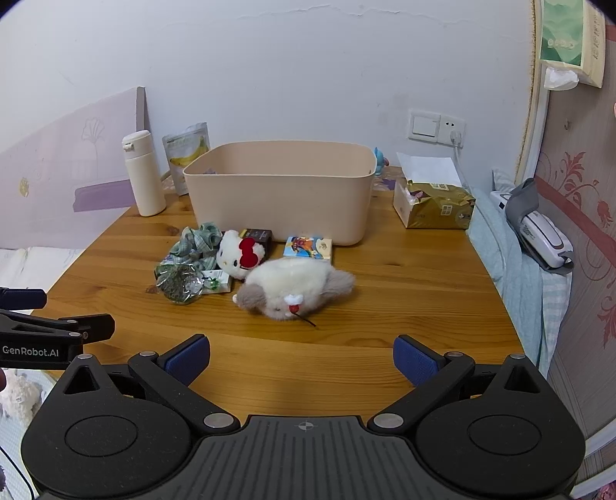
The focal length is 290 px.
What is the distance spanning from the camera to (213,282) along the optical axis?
345 mm

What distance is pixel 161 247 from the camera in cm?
44.8

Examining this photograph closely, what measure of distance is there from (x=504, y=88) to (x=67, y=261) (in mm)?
1606

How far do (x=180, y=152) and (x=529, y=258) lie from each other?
812mm

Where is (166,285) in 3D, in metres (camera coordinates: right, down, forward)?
(-0.173, 0.018, 0.331)

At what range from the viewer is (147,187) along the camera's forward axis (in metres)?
0.51

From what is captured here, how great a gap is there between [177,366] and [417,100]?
0.82 metres

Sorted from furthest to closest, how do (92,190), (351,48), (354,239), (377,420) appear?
(92,190)
(351,48)
(354,239)
(377,420)

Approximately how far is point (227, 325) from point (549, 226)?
709mm

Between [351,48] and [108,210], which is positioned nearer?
[351,48]

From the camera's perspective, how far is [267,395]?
0.25 metres

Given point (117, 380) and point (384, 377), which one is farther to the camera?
point (384, 377)

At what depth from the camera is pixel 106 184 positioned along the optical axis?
2.485 feet

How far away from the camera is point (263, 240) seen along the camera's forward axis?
0.40 meters

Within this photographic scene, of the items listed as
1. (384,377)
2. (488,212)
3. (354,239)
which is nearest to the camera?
(384,377)

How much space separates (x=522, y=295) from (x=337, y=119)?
2.078 feet

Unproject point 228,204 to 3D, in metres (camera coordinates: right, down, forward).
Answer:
(-0.111, -0.096, 0.401)

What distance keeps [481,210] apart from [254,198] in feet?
1.52

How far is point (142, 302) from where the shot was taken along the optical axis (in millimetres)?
346

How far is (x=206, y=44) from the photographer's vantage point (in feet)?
1.90

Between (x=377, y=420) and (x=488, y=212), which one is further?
(x=488, y=212)

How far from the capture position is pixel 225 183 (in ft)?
1.24

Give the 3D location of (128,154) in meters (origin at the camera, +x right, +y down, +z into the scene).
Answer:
(-0.346, -0.228, 0.453)
